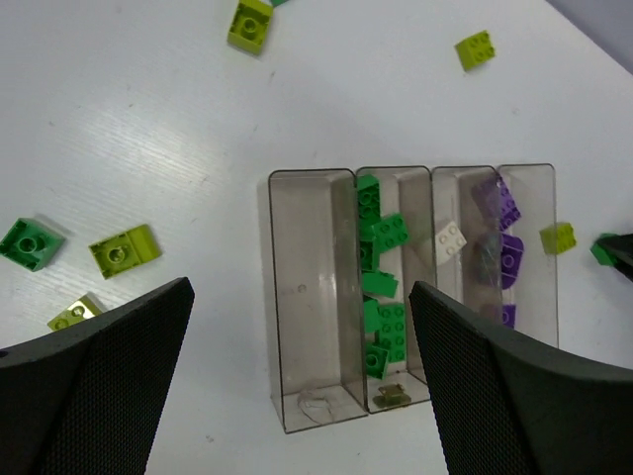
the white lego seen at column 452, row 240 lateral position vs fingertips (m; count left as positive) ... -0.15
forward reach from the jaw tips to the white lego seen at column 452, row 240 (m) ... 0.19
